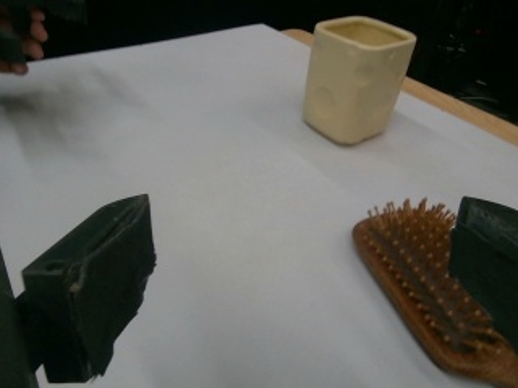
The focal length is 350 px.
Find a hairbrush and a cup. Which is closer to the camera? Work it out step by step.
Hairbrush: pixel (402, 240), depth: about 25.4 cm
Cup: pixel (361, 52), depth: about 31.4 cm
Compare the depths: 25.4 < 31.4
Closer to the camera: hairbrush
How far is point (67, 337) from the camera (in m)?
0.062
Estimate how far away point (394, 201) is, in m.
0.324
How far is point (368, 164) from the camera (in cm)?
36.5
